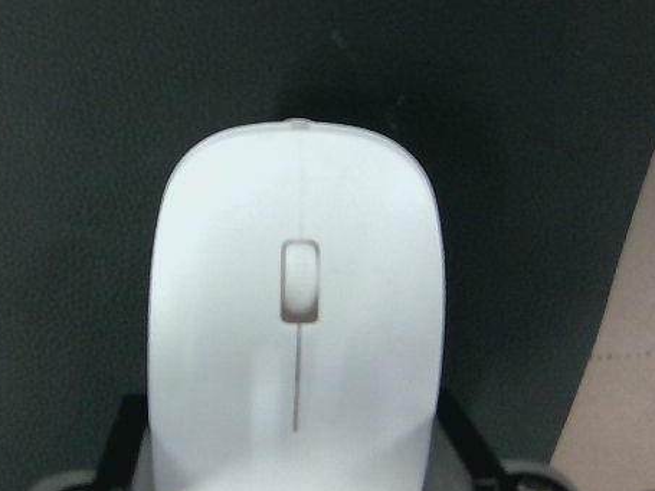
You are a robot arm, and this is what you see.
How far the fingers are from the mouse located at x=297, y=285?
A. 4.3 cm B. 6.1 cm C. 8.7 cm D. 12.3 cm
A. 4.3 cm
